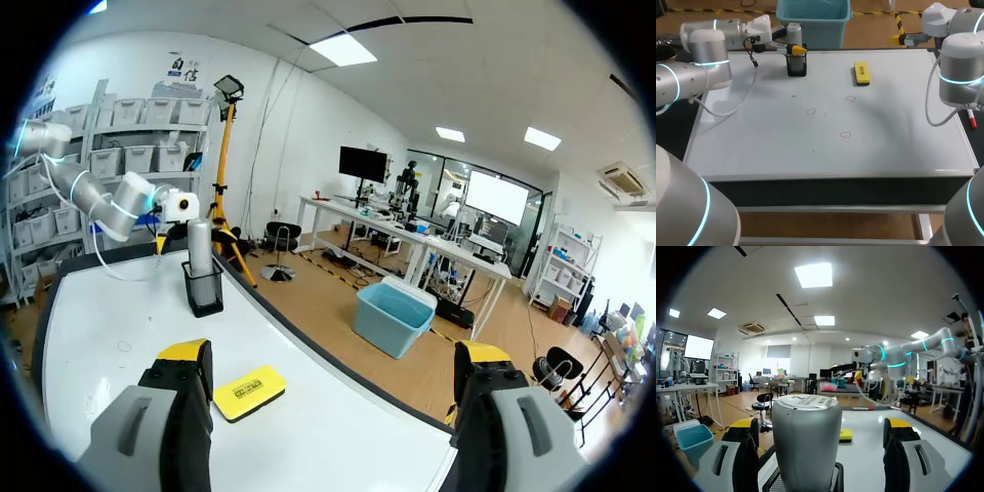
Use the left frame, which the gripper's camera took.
Find the depth of the point at (373, 245).

12.7 ft.

Along the viewing direction, how far away is the eraser at (248, 391)?

0.8 ft.

Is the distance from the camera to the point at (461, 164) smaller than the distance from the camera to the point at (250, 184)?

No.

Can you tell how far the point at (450, 92) is from the camera?

6.8 ft.

What's the depth of the point at (421, 137) in this frame?

15.7 ft.

How far off is the point at (235, 146) from whoever took this picture?

7.1 ft.

quick q: the point at (209, 373) under 0.16 ft from the cam?

No.

